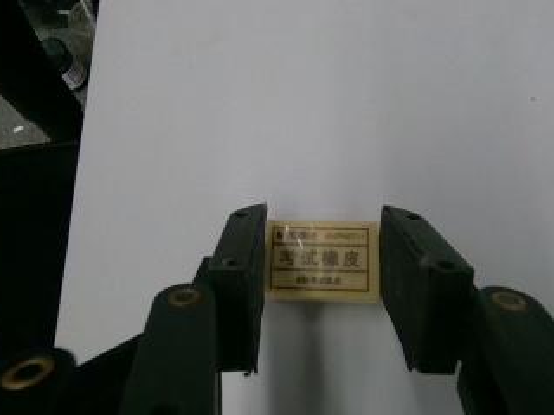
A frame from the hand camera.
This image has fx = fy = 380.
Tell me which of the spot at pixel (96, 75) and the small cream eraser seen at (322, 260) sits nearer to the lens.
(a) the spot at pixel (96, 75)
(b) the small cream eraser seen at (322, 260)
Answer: b
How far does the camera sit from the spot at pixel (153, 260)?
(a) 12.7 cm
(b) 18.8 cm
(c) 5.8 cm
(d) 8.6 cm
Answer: a
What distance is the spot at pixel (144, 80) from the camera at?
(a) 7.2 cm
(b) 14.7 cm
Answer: b
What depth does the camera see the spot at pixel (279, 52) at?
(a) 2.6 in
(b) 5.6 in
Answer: b
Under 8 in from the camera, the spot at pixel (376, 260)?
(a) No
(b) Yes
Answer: b
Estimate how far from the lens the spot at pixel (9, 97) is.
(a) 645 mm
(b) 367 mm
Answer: b
